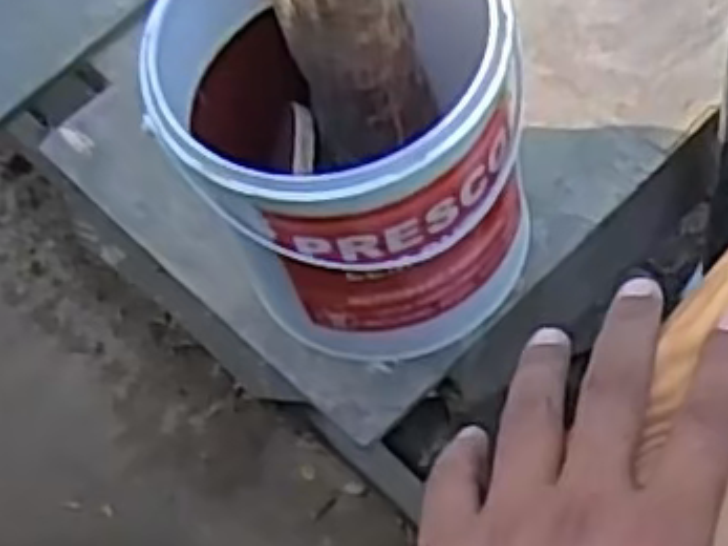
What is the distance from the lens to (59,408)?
1.682 meters

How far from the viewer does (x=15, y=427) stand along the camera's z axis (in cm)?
167.6

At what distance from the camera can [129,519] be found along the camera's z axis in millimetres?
1496

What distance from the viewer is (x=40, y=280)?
5.768ft

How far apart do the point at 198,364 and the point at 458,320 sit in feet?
2.838

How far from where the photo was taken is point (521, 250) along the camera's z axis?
78.6 centimetres

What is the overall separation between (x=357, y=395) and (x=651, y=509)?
1.441 ft

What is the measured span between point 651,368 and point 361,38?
0.340 metres

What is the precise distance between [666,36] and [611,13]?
0.142 ft

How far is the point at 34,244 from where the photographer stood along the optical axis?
1776 mm

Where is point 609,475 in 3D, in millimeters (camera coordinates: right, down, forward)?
(66, 55, 334)

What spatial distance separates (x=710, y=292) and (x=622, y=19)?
0.514 metres

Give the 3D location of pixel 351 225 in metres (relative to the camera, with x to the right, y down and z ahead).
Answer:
(-0.006, -0.023, 0.638)

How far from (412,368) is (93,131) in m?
0.303

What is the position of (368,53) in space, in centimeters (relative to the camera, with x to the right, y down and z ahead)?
(0.3, -11.4, 67.2)

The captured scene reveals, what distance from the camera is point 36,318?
1736 millimetres

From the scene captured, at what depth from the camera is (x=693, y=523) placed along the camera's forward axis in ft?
1.031

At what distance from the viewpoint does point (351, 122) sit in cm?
74.2
